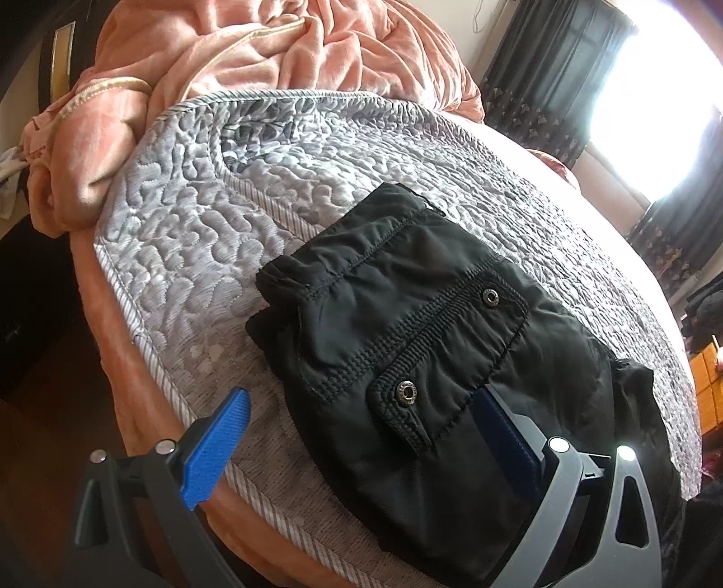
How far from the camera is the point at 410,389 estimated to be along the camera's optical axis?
0.411 feet

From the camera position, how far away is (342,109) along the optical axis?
342 mm

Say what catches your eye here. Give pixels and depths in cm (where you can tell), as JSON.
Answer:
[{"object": "black pants", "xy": [407, 339], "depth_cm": 14.0}, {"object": "dark curtains", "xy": [556, 77]}, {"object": "glare", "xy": [655, 91]}]

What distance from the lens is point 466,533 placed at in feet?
0.309

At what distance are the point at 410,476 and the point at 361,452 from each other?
0.027m

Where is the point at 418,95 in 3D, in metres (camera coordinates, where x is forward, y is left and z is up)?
(0.418, -0.114, 0.417)

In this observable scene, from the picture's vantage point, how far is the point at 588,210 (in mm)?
789

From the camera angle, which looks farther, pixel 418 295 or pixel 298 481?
pixel 418 295

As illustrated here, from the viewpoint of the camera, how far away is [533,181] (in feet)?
2.005

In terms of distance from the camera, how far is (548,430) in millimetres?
127

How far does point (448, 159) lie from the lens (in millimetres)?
386

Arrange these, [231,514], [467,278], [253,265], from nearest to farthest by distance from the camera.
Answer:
[231,514], [467,278], [253,265]

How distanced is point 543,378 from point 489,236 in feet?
0.647

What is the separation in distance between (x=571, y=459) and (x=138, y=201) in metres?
0.313

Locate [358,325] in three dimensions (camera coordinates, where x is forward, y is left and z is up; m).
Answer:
(0.135, 0.001, -0.008)

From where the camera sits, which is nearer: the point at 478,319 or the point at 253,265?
the point at 478,319

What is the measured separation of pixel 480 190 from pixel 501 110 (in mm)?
2979

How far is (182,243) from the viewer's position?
18.2cm
